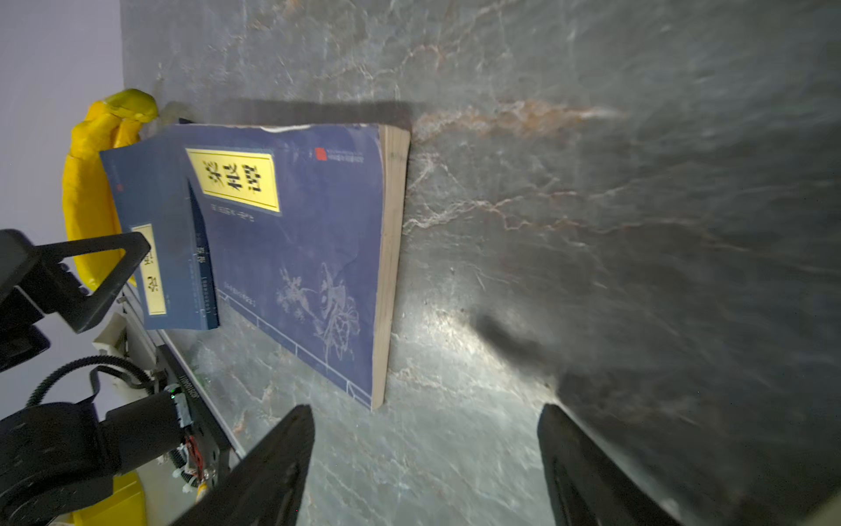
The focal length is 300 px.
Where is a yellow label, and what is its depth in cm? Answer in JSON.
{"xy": [234, 176], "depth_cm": 18.9}
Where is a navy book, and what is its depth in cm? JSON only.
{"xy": [156, 201], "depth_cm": 30.1}
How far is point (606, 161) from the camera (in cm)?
9.1
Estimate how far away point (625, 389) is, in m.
0.09
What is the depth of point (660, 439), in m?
0.09
